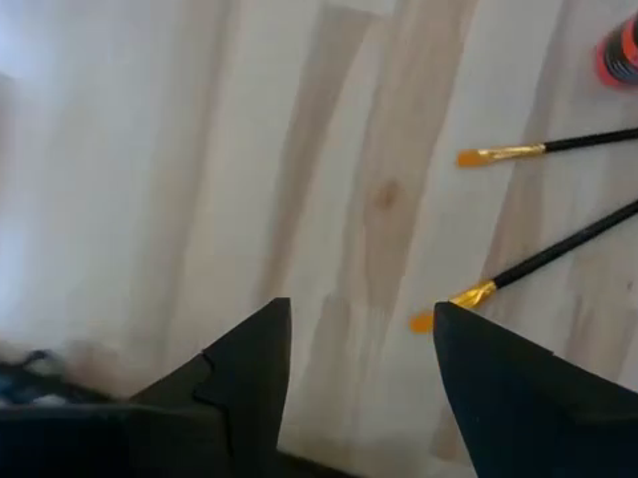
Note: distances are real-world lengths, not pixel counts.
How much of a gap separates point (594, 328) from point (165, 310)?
26.4 cm

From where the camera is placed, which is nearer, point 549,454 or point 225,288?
point 549,454

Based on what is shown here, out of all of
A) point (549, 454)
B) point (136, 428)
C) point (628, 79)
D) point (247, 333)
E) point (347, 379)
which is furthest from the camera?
point (347, 379)

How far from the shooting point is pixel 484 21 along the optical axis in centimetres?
23.5

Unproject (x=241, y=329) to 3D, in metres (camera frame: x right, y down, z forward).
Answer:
(-0.015, 0.018, 0.086)

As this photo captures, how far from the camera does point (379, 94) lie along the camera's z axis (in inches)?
9.80

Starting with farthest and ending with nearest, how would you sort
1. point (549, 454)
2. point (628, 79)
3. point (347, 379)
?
point (347, 379)
point (628, 79)
point (549, 454)

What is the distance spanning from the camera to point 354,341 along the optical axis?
10.51 inches

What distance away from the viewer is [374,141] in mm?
253

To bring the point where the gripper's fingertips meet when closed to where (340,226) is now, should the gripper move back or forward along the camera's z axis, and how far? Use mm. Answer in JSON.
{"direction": "forward", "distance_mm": 152}

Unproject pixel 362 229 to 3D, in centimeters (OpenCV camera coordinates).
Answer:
(2.6, -0.6, 25.9)

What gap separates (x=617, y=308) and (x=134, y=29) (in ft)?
1.092

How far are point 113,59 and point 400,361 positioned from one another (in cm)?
26.3

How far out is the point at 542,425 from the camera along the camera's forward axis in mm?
62

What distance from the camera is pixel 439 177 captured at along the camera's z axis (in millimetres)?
248

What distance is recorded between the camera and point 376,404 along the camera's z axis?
268 millimetres

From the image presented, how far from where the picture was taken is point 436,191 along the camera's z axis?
0.249m

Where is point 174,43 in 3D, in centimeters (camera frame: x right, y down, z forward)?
(-8.9, -12.1, 26.7)

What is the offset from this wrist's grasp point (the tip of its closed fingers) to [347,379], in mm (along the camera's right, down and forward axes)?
(7, 68, 161)

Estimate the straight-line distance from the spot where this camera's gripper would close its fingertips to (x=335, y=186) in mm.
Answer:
159

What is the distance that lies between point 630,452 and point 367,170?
218 mm

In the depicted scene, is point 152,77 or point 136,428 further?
point 152,77

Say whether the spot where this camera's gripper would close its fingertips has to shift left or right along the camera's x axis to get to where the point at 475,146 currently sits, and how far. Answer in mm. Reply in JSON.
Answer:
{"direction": "right", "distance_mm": 77}

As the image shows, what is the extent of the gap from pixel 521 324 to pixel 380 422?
105 millimetres

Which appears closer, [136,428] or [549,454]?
[136,428]

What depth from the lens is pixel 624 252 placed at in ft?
0.770

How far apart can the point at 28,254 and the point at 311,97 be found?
22.6cm
